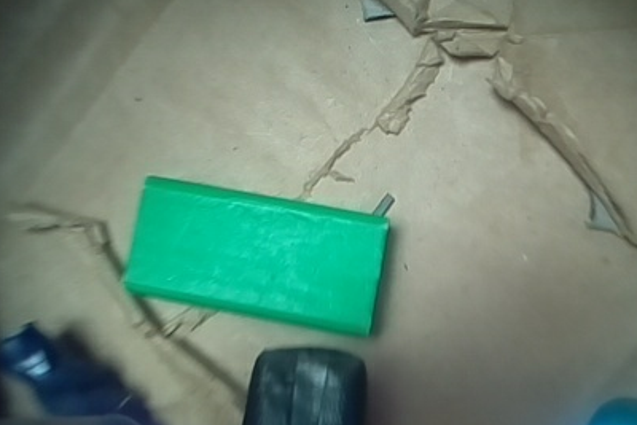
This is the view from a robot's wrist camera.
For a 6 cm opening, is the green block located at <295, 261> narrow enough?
yes
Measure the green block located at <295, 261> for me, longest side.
It's about 6.0 cm long.
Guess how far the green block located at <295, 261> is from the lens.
12.2 cm or so.
